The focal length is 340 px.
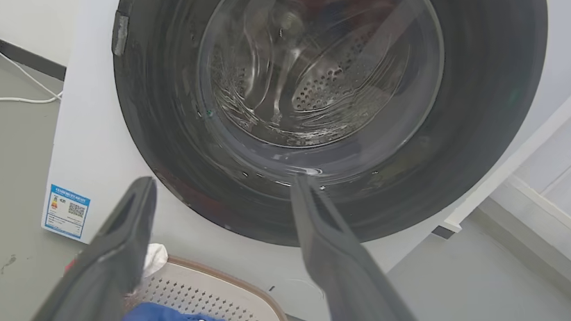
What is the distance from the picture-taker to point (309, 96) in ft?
1.647

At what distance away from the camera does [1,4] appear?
0.883m

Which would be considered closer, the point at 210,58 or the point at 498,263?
the point at 210,58

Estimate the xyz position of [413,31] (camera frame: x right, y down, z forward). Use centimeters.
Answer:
(14.9, -15.2, 42.4)

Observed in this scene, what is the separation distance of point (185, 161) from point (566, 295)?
1.787m

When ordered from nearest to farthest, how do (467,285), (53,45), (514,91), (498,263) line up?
(514,91)
(53,45)
(467,285)
(498,263)

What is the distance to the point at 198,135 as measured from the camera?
0.465 m

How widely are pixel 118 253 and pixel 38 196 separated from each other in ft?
2.489

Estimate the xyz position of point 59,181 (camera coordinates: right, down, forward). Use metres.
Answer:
(-0.373, 0.035, 0.517)

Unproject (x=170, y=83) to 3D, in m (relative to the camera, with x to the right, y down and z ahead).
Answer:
(-0.147, -0.099, 0.422)

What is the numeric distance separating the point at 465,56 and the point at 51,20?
1.065 meters

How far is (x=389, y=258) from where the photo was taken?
622 millimetres

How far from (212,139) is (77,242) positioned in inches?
15.20

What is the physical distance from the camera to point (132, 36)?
14.81 inches

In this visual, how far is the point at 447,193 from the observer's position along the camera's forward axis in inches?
19.18

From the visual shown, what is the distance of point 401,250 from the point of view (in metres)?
0.611

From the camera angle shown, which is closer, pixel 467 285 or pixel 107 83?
pixel 107 83

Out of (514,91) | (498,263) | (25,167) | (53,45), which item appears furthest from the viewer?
(498,263)

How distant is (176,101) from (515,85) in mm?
403

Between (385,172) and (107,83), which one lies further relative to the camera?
(385,172)

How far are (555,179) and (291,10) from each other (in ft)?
5.899

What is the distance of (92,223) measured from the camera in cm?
56.8

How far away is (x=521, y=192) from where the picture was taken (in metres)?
1.788
